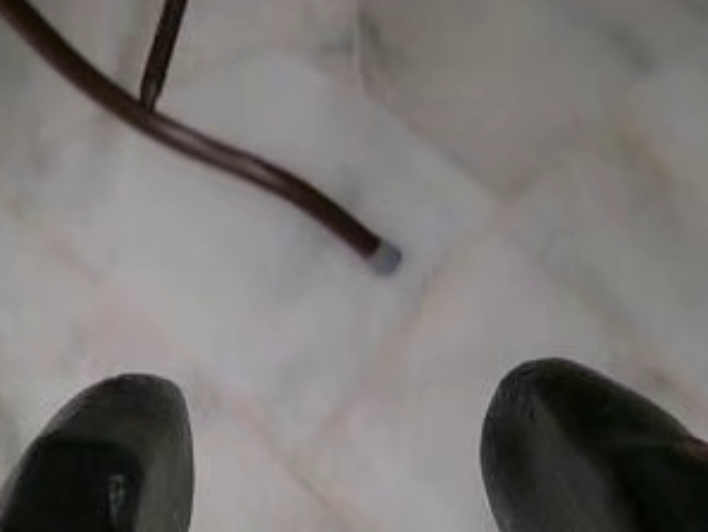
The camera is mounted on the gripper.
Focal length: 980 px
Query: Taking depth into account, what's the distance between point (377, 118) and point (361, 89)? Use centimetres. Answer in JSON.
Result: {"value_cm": 3.4}
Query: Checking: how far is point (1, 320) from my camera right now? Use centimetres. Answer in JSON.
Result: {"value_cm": 79.8}
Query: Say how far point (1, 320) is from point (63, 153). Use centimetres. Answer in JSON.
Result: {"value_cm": 16.6}
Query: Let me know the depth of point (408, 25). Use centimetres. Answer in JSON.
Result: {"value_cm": 93.6}
